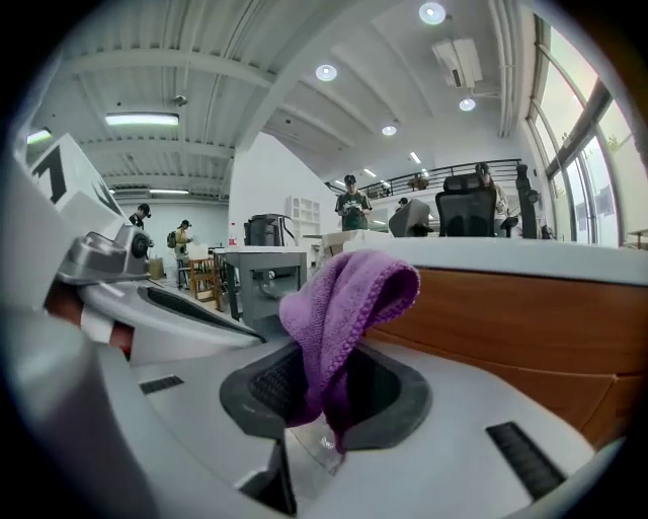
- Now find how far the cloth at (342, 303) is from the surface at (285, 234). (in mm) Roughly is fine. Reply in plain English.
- My estimate is 2585 mm.
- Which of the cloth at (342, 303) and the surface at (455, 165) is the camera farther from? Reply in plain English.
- The surface at (455, 165) sits farther back.
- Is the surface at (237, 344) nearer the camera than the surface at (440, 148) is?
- yes
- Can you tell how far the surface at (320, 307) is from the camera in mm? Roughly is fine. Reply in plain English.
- About 95 mm.
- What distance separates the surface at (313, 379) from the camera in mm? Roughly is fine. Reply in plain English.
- 86 mm, roughly.
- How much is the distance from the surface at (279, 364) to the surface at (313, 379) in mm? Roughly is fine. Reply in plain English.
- 35 mm or so.
